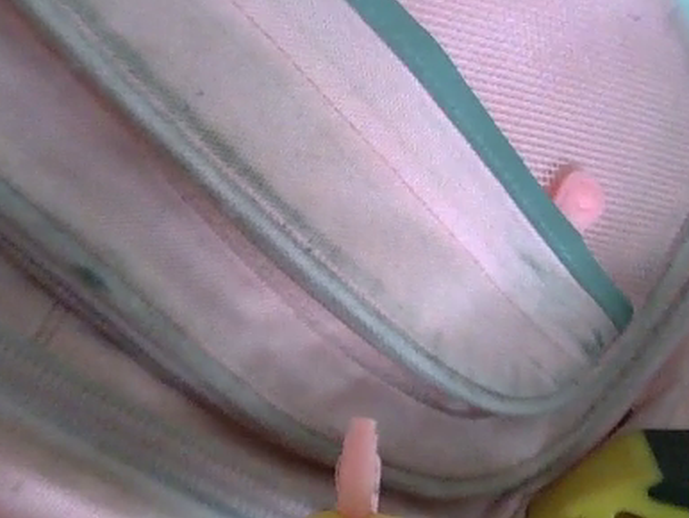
**Question:** Could you work out the distance between the spot at (643, 443) and the spot at (286, 25) in cm? Digits only.
**Answer:** 13.8

**Question:** For the log: distance between the spot at (675, 256) and the spot at (613, 374) in cm? Digits only.
**Answer:** 4.1

**Question:** Please tell me whether the spot at (481, 99) or the spot at (336, 233) is farther from the camera.
**Answer:** spot at (481, 99)

**Question:** How long would a straight line from the spot at (336, 233) to the spot at (443, 299) be in cm? Digits only.
**Answer:** 3.1

